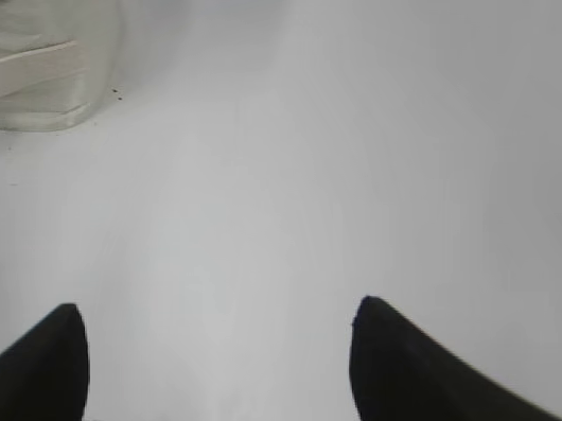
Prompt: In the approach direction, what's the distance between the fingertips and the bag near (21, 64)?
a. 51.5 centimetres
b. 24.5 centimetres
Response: b

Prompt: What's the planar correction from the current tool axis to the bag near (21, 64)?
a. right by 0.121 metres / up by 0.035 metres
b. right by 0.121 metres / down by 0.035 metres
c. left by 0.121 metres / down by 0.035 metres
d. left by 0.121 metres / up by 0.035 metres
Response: d

